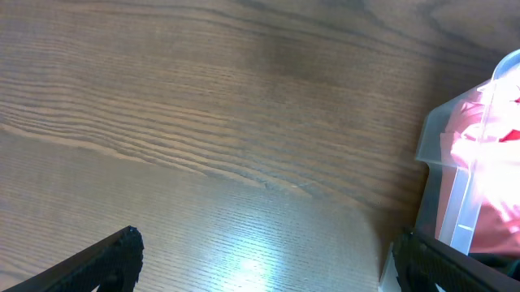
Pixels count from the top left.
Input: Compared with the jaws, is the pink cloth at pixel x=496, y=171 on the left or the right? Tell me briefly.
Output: My answer: right.
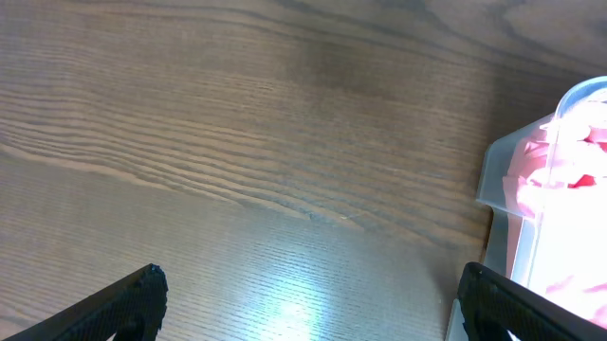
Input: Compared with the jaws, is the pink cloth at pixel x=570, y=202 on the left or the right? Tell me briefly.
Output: My answer: right.
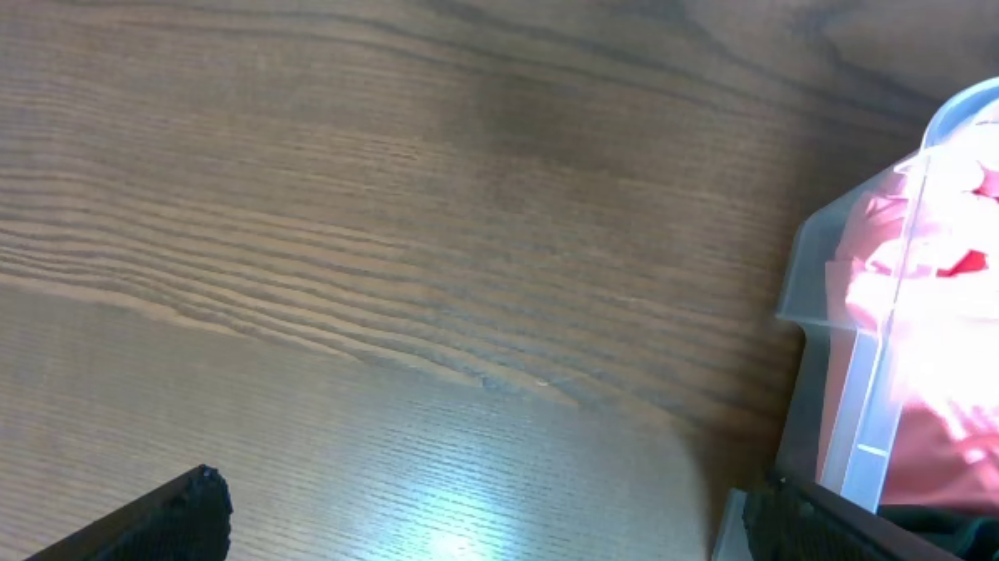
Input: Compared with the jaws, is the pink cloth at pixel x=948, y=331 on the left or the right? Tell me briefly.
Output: My answer: right.
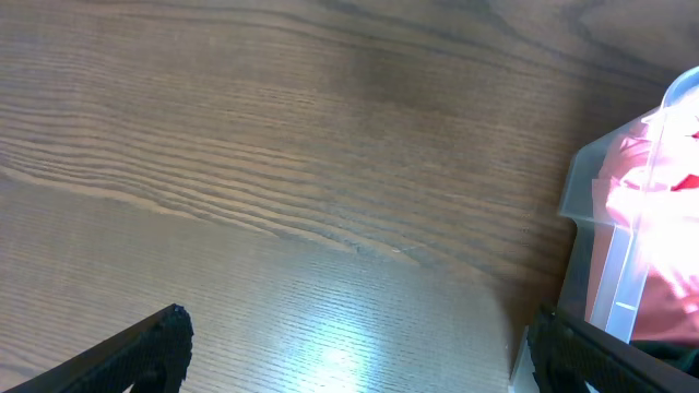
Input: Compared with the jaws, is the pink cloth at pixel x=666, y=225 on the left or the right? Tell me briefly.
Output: My answer: right.
